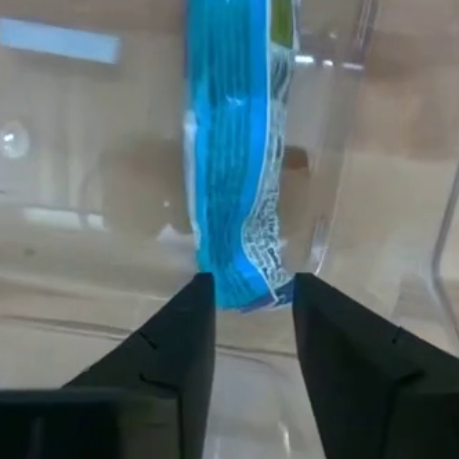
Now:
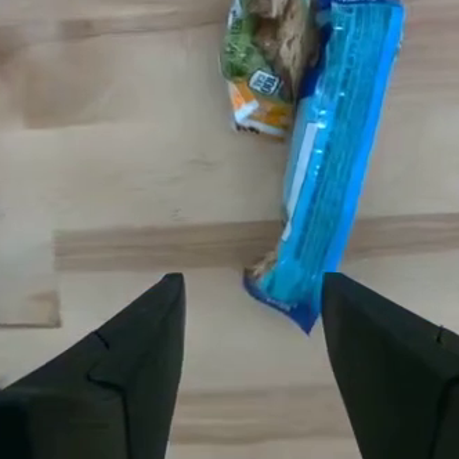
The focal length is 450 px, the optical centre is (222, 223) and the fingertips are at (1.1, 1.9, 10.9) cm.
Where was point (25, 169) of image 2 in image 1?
[395, 202]
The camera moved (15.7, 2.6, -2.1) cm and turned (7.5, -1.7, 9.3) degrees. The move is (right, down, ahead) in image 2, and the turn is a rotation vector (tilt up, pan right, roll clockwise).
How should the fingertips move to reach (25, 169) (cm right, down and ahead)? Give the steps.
Match in image 1: (395, 202)
Lens distortion: small
Without the rotation = (395, 202) rotated by (-7.5, 1.7, -9.3) degrees = (409, 232)
Shift in x = 409 - 25 = 384 px
Pixels from centre = 409 - 222 = 187 px
Depth = (focal length × move right - pixels from centre × move ahead) / shift = (450 × 15.7 - 187 × (-2.1)) / 384 = (7065 - (-392.7)) / 384 = 7457.7 / 384 = 19.4 cm
Right of the camera = (x - centre x) × depth / focal length = (25 - 222) × 19.4 / 450 = -8.5 cm
Down from the camera = (y - centre y) × depth / focal length = (169 - 223) × 19.4 / 450 = -2.3 cm
Offset = (right, down, depth) - fingertips = (-8.5, -2.3, 19.4) - (1.1, 1.9, 10.9) = (-9.6, -4.2, 8.5) cm
Between the fingers? no
